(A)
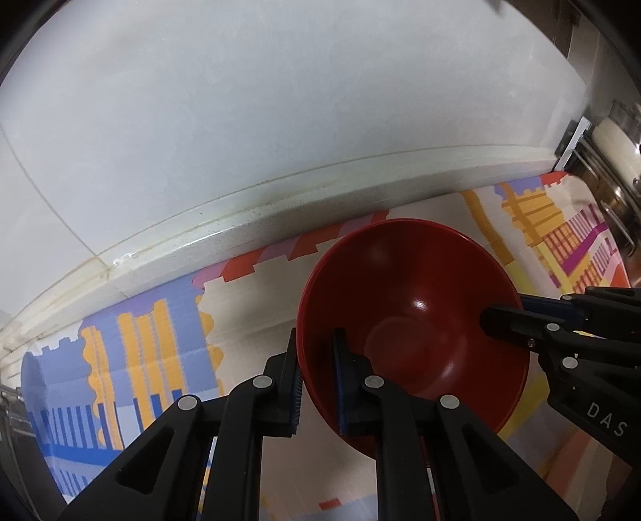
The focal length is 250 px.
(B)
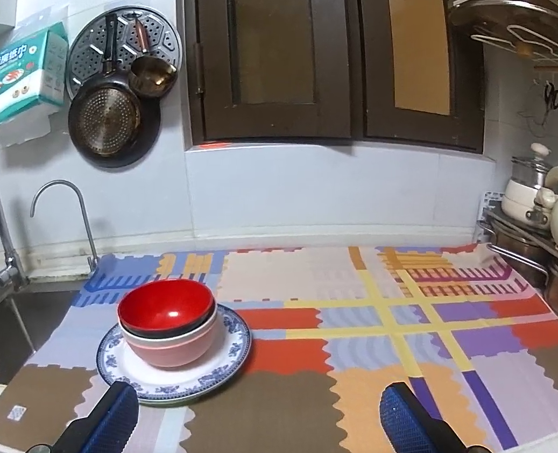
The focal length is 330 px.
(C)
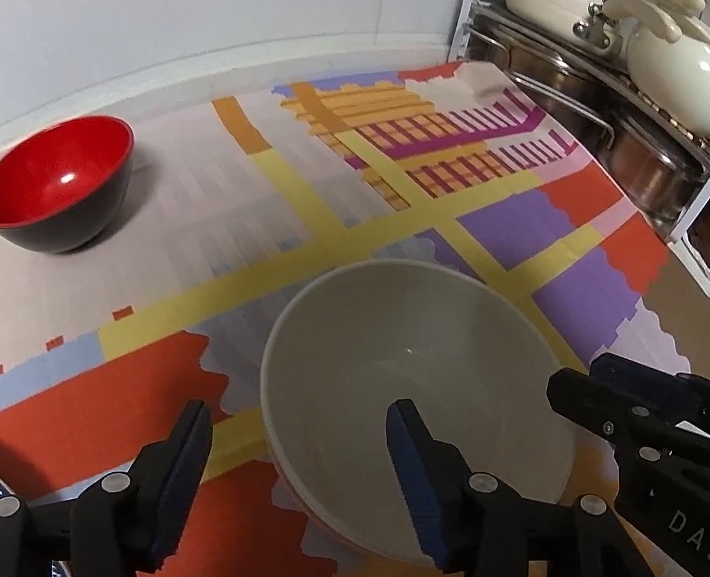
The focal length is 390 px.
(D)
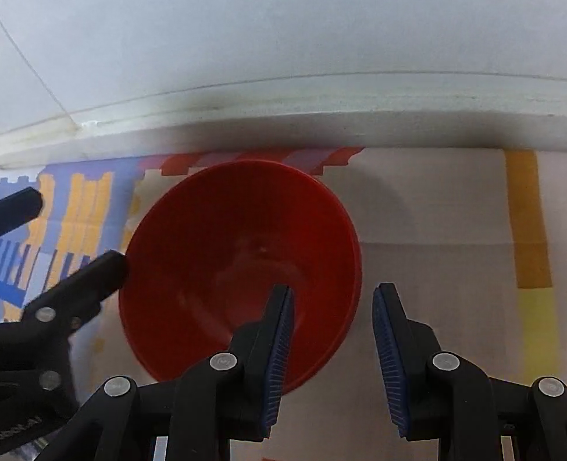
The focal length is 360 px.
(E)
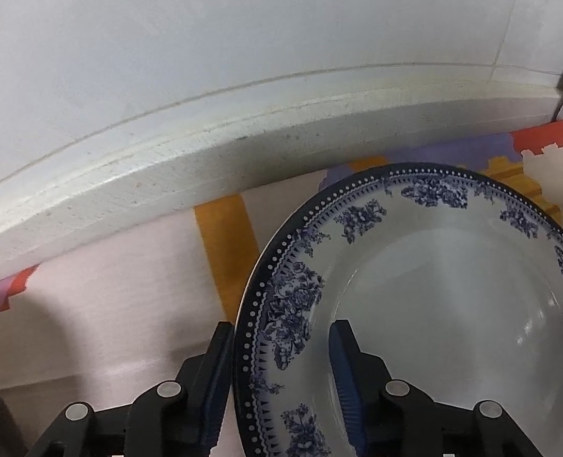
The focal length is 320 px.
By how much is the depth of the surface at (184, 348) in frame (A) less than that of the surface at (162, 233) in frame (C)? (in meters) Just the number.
0.084
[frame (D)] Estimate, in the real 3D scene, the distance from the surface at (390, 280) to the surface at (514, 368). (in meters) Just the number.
0.091
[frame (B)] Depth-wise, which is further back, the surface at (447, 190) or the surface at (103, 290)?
surface at (447, 190)
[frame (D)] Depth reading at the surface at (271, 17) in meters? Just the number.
0.174
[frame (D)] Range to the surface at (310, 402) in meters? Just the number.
0.182
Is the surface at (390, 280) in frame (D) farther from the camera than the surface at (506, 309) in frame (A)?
Yep.
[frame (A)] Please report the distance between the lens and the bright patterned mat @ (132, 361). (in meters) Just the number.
0.154
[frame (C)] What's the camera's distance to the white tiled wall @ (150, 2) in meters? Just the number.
0.243
